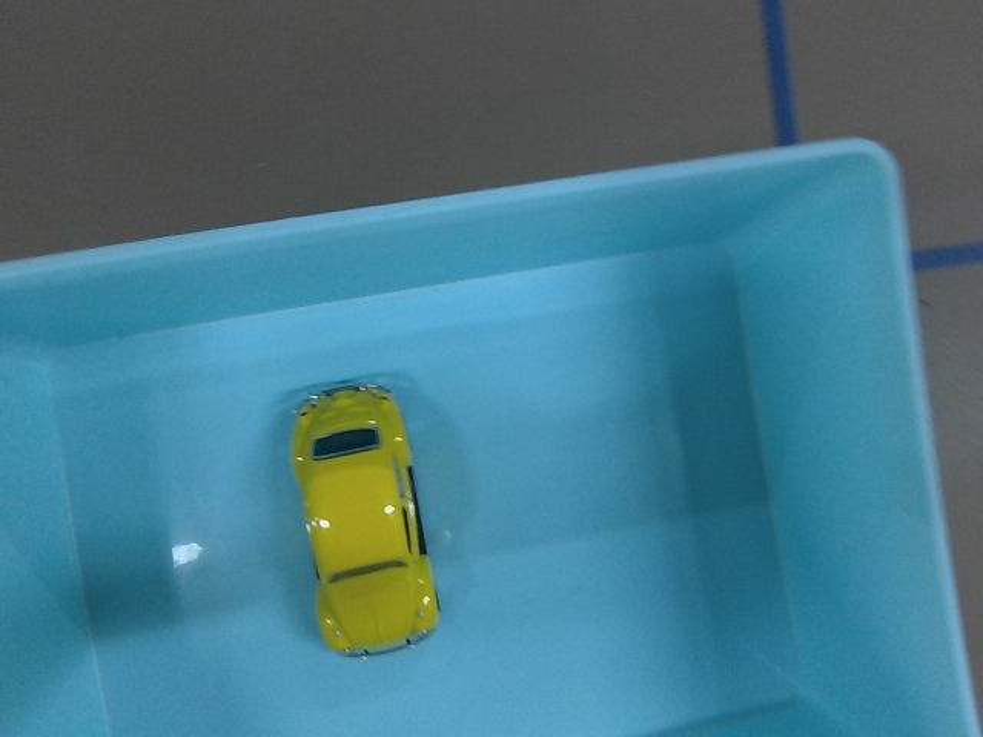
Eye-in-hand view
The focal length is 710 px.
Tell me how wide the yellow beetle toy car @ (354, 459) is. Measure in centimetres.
4.2 cm
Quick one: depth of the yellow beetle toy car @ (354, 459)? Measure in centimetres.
26.8 cm
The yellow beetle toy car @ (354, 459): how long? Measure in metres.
0.104 m
